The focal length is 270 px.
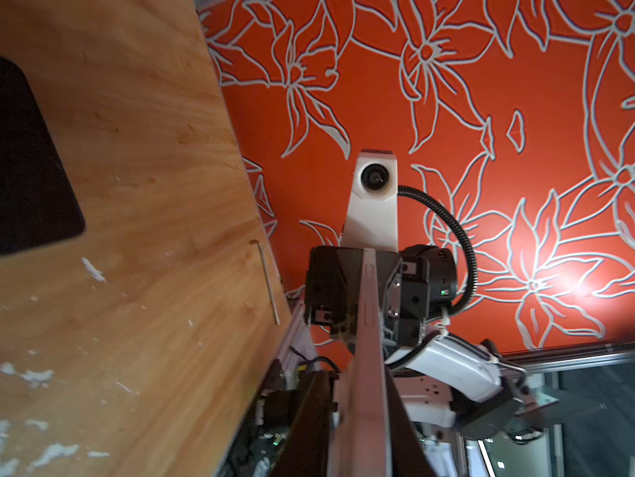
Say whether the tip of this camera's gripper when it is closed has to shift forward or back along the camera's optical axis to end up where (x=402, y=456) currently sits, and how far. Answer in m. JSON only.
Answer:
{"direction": "back", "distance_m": 0.036}

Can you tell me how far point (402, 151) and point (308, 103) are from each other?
0.252 meters

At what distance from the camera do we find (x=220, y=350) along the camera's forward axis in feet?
1.465

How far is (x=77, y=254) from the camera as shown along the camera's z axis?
0.288m

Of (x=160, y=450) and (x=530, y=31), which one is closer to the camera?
(x=160, y=450)

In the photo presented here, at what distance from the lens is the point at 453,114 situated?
1.882 feet

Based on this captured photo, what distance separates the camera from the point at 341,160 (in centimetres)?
66.1

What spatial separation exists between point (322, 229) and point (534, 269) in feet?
1.830

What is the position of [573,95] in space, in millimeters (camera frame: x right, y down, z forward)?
(555, -288, 509)

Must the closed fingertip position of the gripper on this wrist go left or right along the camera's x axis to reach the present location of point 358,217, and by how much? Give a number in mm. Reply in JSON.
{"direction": "right", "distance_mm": 26}

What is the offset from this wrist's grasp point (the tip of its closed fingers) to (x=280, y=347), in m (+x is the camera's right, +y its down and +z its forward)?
(-0.089, 0.182, 0.535)

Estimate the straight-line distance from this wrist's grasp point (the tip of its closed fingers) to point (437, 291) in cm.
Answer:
21.1

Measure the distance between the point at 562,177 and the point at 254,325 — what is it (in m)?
0.750

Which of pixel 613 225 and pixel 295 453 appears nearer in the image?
pixel 295 453

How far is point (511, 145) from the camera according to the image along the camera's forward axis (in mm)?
563

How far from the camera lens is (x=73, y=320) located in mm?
275

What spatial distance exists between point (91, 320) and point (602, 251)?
96.4 centimetres

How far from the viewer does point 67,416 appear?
10.22 inches

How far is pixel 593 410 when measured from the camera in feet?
1.824

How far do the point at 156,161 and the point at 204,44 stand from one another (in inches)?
12.53

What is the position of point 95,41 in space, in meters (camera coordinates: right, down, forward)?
(-0.262, -0.221, 0.344)

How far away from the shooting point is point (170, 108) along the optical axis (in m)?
0.441

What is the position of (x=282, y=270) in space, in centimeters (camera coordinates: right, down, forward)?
(-9.4, 8.3, 79.0)

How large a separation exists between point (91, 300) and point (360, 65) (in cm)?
61.1

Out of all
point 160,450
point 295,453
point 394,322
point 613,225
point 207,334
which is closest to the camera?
point 295,453

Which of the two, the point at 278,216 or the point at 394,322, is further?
the point at 278,216

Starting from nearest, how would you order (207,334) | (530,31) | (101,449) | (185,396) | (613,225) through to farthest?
(101,449) → (185,396) → (207,334) → (530,31) → (613,225)
